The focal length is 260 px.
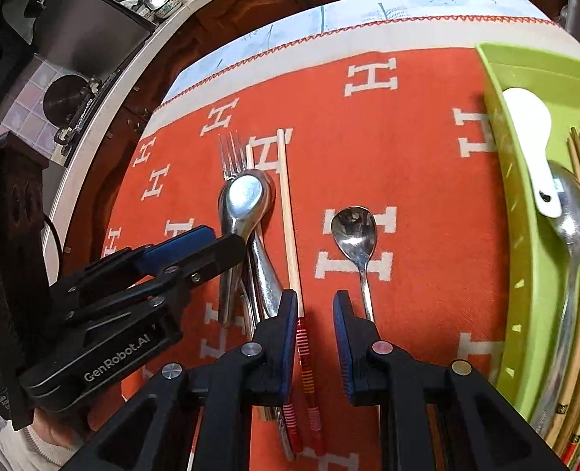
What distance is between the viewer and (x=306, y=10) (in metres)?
0.307

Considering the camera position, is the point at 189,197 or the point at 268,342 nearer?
the point at 268,342

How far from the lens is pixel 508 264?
0.337ft

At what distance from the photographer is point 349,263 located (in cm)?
14.9

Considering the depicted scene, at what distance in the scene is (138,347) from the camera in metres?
0.077

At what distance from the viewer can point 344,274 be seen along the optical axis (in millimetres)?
148

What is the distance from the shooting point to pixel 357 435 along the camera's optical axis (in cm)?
11.2

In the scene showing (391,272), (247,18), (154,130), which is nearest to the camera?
(391,272)

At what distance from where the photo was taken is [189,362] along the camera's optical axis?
0.184 m

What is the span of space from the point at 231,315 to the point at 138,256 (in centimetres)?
7.7

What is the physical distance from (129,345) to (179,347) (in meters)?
0.136

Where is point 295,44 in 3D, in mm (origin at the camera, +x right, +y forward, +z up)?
(2, 259, 235)

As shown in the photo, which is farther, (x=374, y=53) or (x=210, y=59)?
(x=210, y=59)

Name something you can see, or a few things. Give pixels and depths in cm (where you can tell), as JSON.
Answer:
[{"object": "chopstick", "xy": [290, 241], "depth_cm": 16.8}, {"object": "steel spoon", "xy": [572, 220]}, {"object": "green tray", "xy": [513, 241], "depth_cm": 9.7}, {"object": "small spoon", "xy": [352, 233], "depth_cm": 14.4}, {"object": "white ceramic spoon", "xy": [530, 135]}]

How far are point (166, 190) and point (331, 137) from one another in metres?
0.198

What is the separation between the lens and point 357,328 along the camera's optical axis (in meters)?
0.091

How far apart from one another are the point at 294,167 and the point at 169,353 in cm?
19.3

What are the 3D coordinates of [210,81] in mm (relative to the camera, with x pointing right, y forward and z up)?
(-122, 327, 227)
